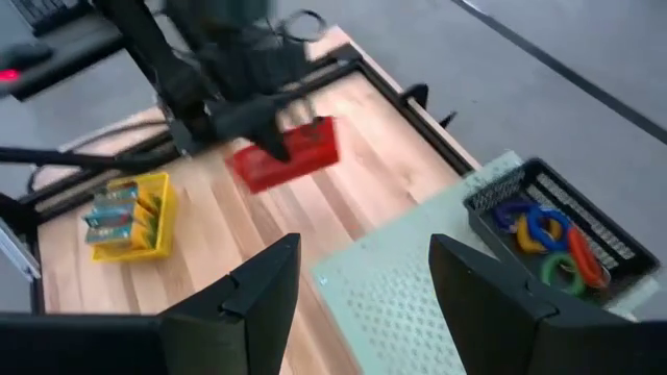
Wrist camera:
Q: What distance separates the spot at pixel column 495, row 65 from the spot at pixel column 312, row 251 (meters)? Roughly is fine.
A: I'd say 1.89 m.
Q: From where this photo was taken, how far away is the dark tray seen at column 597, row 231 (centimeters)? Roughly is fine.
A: 36 cm or so.
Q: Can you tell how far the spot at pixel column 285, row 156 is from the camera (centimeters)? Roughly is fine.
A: Its depth is about 41 cm.
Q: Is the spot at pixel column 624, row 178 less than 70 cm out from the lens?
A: No
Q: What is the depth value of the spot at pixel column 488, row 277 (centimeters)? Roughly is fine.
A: I'd say 7 cm.
